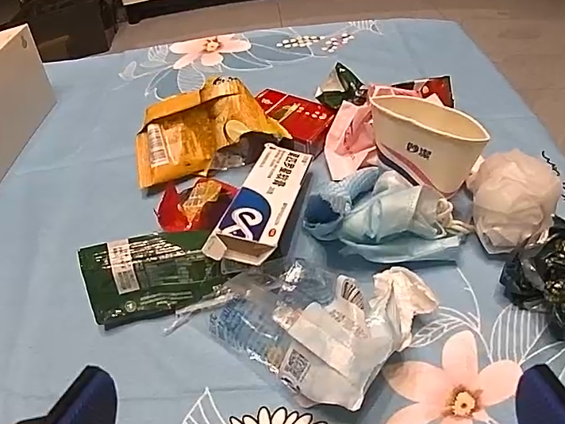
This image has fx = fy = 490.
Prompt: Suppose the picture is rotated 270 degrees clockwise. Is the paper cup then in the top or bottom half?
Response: top

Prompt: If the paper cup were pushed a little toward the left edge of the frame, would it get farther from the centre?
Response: no

